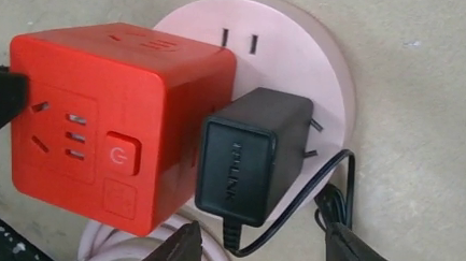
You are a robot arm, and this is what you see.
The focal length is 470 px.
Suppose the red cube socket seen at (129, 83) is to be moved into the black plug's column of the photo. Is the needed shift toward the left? No
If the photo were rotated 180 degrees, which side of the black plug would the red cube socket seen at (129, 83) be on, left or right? Right
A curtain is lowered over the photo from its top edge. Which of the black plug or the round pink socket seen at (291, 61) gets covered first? The round pink socket
